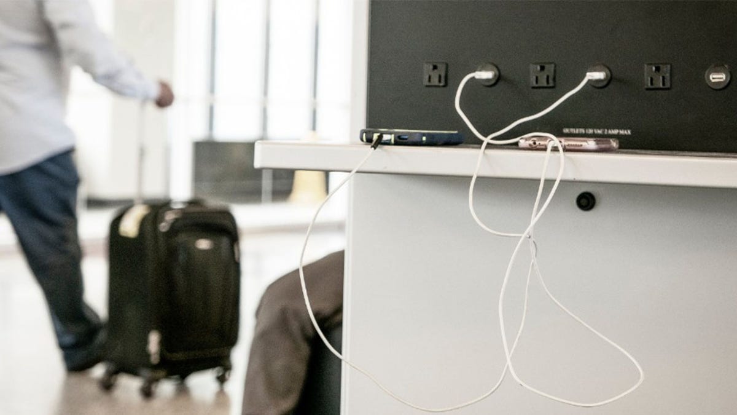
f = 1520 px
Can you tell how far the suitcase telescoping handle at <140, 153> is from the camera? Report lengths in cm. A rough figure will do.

477 centimetres

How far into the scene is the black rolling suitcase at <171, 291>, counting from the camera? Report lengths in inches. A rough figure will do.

158 inches

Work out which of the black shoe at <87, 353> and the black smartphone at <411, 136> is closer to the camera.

the black smartphone

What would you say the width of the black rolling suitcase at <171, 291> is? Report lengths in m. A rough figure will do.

0.34 metres

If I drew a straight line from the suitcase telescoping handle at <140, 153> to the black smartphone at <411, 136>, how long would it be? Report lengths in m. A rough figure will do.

2.54 metres

